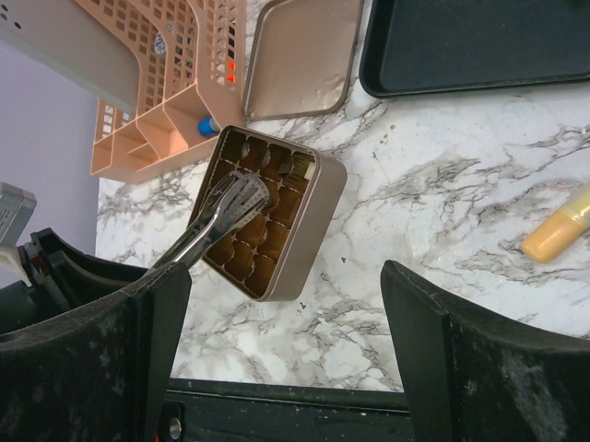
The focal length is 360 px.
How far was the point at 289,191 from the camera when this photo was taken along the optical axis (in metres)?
0.424

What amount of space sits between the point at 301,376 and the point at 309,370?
0.013m

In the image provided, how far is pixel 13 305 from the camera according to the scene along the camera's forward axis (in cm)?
28.3

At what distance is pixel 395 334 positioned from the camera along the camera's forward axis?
0.129 metres

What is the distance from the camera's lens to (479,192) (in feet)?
1.091

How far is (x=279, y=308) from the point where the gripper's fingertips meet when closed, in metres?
0.324

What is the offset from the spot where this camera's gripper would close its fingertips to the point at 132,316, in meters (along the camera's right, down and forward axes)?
(-0.040, 0.006, -0.051)

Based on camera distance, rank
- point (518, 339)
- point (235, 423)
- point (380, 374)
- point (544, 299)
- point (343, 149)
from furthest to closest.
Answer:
point (235, 423)
point (343, 149)
point (380, 374)
point (544, 299)
point (518, 339)

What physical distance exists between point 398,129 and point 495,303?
0.658ft

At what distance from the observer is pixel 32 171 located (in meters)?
0.803

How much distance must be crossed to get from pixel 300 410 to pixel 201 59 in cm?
48.2

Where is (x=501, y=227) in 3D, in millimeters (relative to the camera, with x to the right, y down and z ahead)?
(180, 4, 317)

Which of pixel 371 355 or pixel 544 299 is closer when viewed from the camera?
pixel 544 299

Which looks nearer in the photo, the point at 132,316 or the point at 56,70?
the point at 132,316

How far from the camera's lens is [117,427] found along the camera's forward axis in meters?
0.091

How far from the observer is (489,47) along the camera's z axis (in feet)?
1.128

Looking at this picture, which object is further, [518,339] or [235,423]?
[235,423]

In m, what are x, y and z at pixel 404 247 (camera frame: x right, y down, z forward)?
(0.109, 0.024, 0.371)

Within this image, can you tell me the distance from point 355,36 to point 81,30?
0.412 metres

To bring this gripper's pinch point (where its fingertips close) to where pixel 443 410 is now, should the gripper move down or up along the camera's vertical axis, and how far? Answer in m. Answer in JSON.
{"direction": "down", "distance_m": 0.025}

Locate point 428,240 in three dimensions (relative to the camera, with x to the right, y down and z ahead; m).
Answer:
(0.128, 0.017, 0.356)

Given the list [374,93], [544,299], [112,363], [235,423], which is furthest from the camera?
[235,423]

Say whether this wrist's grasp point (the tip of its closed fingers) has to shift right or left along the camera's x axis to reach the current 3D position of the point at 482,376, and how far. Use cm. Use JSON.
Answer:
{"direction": "right", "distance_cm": 4.1}

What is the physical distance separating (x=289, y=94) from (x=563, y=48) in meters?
0.309

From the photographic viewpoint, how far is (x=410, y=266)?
1.193ft

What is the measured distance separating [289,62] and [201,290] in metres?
0.366

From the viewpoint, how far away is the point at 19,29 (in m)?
0.445
